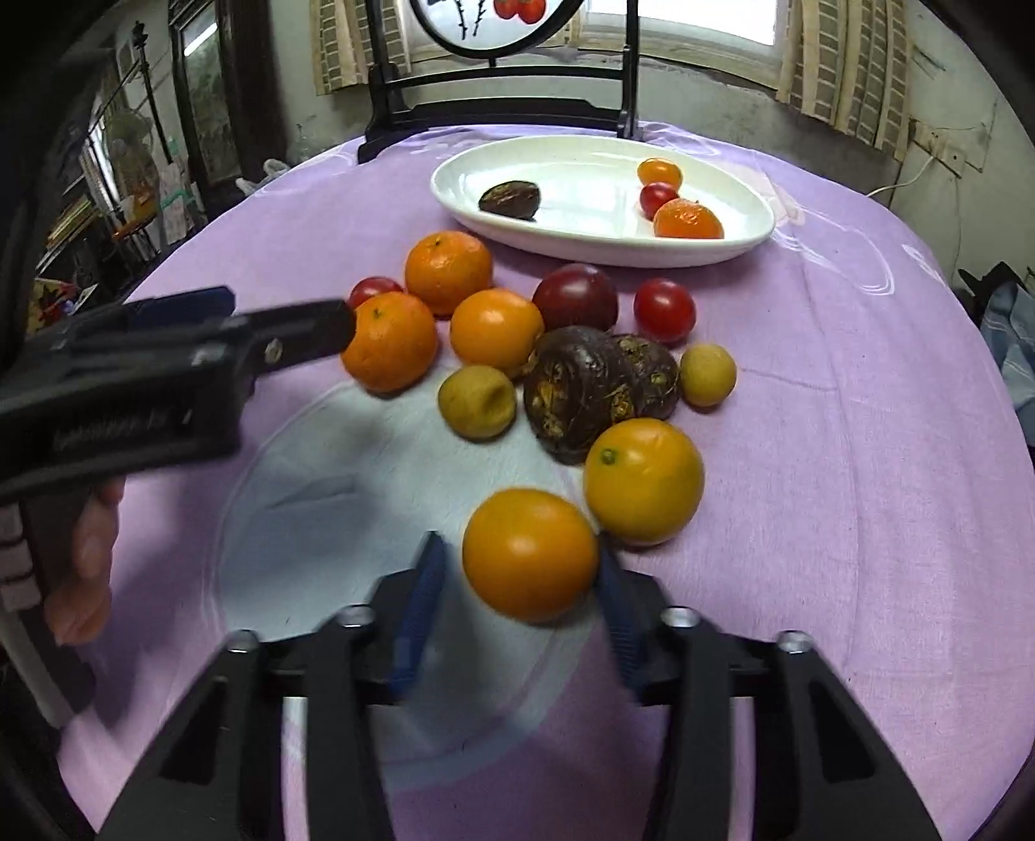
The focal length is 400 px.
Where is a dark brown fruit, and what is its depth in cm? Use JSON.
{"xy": [515, 200], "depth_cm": 22.2}
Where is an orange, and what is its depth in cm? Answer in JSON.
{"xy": [530, 547], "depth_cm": 9.7}
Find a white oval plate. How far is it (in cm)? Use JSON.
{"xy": [590, 217], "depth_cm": 24.5}
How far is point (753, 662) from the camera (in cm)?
6.4
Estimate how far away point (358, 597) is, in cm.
11.9
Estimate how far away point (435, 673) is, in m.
0.106
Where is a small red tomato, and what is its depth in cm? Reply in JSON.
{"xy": [663, 308], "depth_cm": 16.5}
